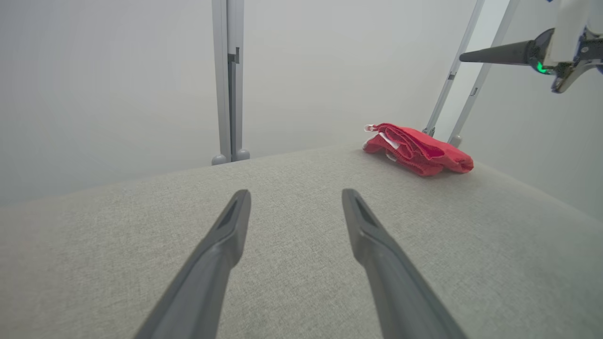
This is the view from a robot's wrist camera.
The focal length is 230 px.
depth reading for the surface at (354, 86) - 80.5 centimeters.
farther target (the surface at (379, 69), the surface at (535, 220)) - The surface at (379, 69).
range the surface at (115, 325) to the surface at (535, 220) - 46.5 centimeters.
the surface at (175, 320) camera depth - 5.0 centimeters.
